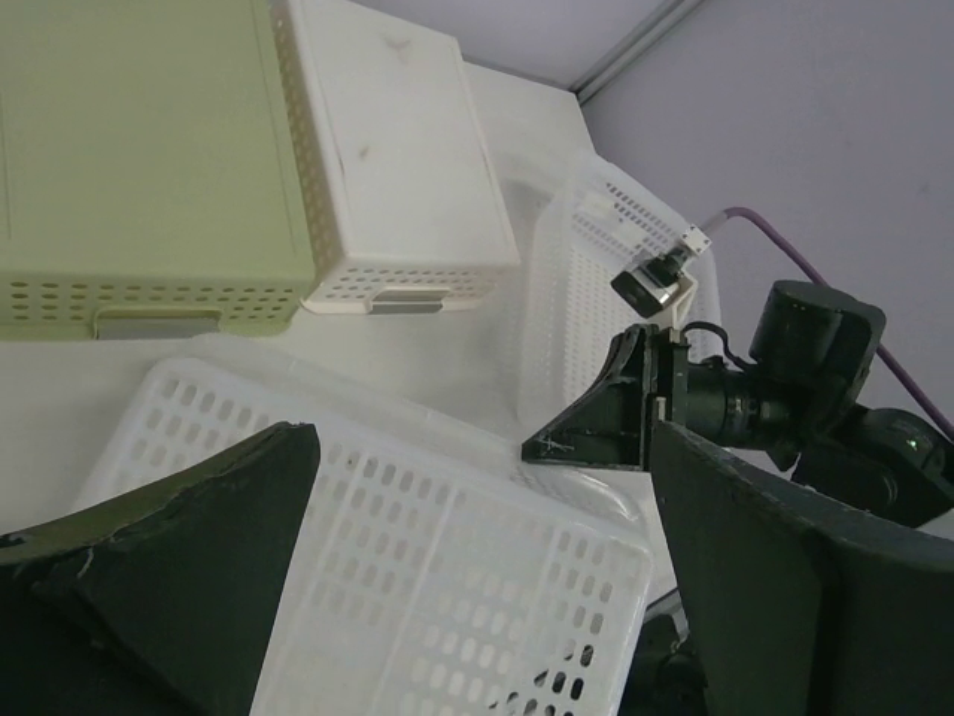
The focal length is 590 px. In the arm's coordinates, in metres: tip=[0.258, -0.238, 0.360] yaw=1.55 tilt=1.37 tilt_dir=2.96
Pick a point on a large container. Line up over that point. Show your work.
Large container: at (412, 237)
Going straight down, the gripper lands at: (209, 543)
Gap right in the picture: about 0.110 m
Gap up in the picture: about 0.258 m
Picture right, in the arm's axes = (cos(yaw), sin(yaw)) = (cos(1.55), sin(1.55)) = (0.021, 1.000)
Picture up, in the arm's axes = (-sin(yaw), cos(yaw)) = (-1.000, 0.021)
Move = gap right * picture right + gap up * picture up = 0.110 * (0.021, 1.000) + 0.258 * (-1.000, 0.021) = (-0.256, 0.115) m
Goal = tip + move = (0.258, -0.238) + (-0.256, 0.115) = (0.002, -0.123) m
Length of the move = sqrt((-0.256)^2 + 0.115^2) = 0.281 m
Already lined up (within 0.02 m)? 0.281 >= 0.02, so no
